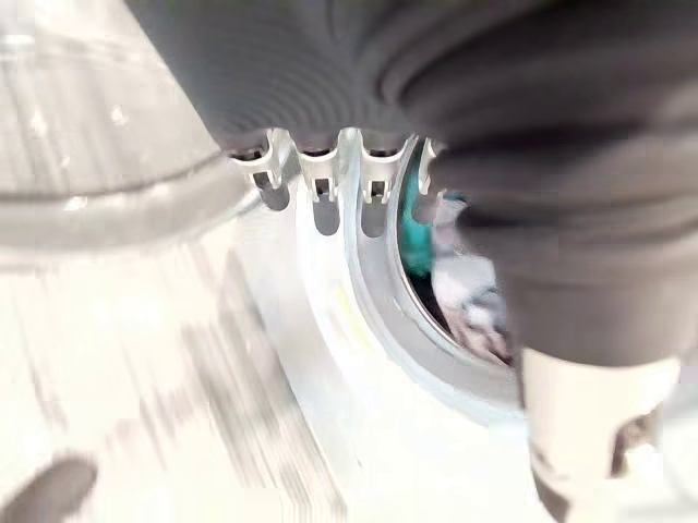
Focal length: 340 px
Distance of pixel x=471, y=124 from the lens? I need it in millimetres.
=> Estimated at 62 millimetres.
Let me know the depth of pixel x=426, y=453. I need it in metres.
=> Roughly 0.388 metres.
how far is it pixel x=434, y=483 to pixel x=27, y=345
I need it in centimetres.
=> Looks like 48.8 centimetres.
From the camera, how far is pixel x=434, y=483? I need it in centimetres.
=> Estimated at 38.7 centimetres.
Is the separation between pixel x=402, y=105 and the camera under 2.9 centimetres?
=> nope
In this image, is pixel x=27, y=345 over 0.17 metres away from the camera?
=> yep
